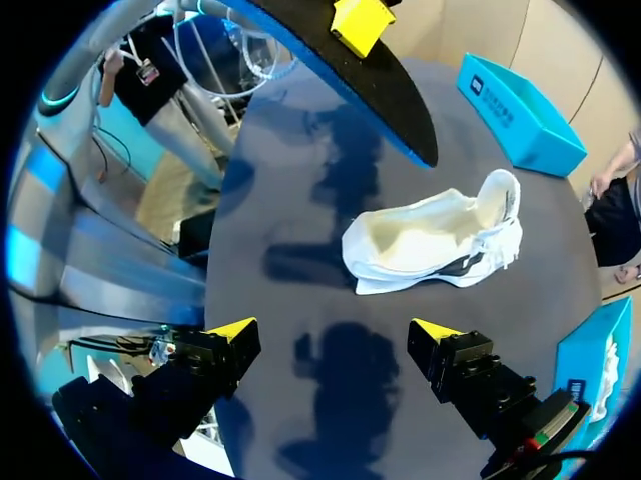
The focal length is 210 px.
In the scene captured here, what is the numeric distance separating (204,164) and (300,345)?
1.317 metres

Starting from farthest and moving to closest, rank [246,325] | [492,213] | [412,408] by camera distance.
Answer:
1. [412,408]
2. [492,213]
3. [246,325]

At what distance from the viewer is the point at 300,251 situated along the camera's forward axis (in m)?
0.305

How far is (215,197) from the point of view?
1.298 metres

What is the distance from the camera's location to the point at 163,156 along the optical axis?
161.6 centimetres

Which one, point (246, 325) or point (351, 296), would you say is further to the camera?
point (351, 296)

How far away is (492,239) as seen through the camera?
0.191 meters

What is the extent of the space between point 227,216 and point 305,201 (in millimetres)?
144

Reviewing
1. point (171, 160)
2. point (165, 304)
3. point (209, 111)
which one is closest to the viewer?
point (165, 304)

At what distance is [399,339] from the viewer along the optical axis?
25.2cm

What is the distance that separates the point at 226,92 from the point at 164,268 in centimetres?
174.4

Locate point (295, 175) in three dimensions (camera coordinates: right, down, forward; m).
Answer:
(-0.068, -0.125, 0.354)

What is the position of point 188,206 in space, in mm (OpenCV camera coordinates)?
(-1113, -303, 1310)

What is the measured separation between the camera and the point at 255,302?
28.4 centimetres

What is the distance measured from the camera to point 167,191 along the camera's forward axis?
1407 millimetres

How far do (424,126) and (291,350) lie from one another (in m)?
0.287

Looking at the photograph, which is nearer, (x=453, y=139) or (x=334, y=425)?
(x=334, y=425)

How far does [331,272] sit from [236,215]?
19.3 centimetres

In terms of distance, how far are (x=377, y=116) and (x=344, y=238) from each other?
0.155 m

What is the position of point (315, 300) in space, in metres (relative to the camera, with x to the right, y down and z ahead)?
(-0.025, 0.074, 0.280)

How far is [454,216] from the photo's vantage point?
0.736 ft

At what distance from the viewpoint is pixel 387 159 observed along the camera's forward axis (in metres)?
0.352
